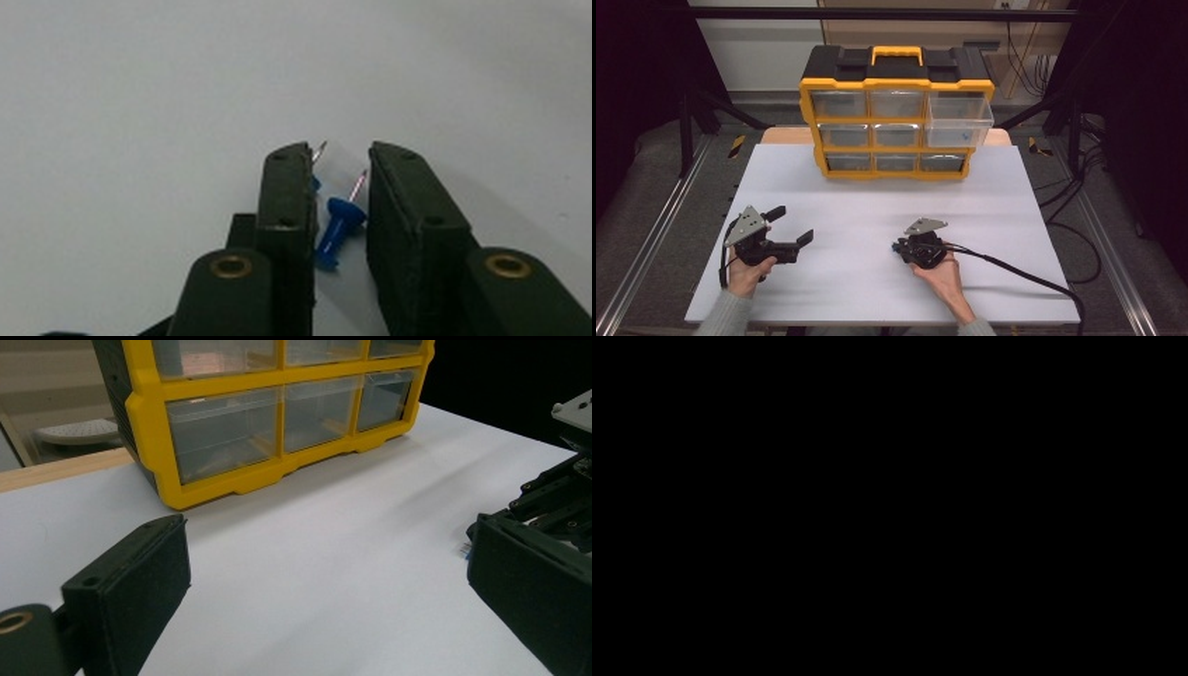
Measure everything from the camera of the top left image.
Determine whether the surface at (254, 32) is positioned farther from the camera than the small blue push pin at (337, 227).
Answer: Yes.
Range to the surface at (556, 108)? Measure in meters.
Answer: 0.120
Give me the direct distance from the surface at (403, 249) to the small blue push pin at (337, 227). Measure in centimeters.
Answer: 2.1
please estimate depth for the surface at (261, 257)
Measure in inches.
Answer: 2.7
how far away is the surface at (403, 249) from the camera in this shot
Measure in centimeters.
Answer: 7.5
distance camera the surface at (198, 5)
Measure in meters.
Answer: 0.149
